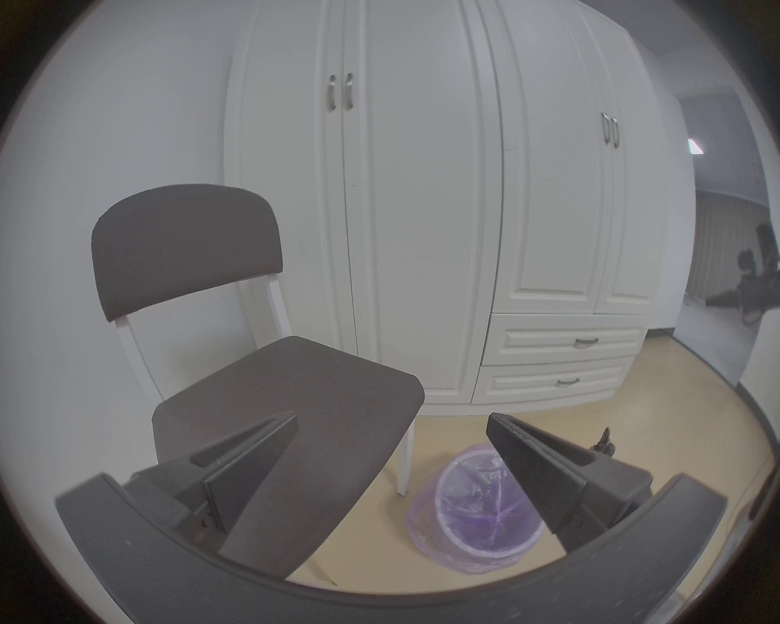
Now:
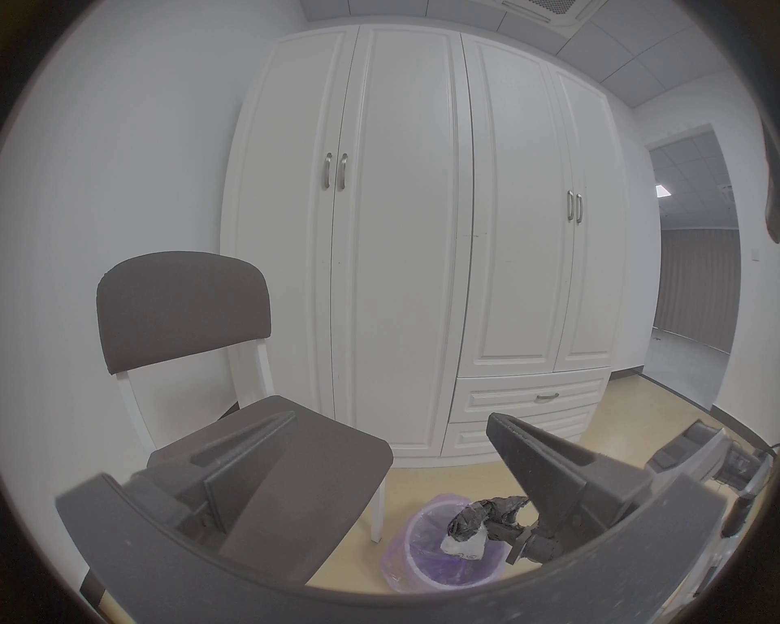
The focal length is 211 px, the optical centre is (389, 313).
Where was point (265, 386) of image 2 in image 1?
[280, 326]
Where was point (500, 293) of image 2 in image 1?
[538, 216]
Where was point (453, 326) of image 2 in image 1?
[486, 252]
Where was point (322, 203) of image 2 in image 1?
[329, 125]
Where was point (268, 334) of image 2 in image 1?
[280, 268]
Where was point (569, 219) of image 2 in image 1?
[606, 142]
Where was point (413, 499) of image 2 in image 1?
[442, 449]
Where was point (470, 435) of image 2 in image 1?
[504, 380]
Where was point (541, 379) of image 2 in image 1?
[581, 320]
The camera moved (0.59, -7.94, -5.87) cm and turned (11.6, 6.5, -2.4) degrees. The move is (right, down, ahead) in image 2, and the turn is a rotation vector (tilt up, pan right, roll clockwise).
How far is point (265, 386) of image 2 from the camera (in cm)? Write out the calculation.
Same point in image 1: (280, 326)
Lens distortion: too large to triangulate
Depth by eye ≈ 50.6 cm
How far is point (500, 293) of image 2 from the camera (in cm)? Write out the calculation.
Same point in image 1: (538, 216)
Lens distortion: too large to triangulate
Depth by eye ≈ 59.7 cm
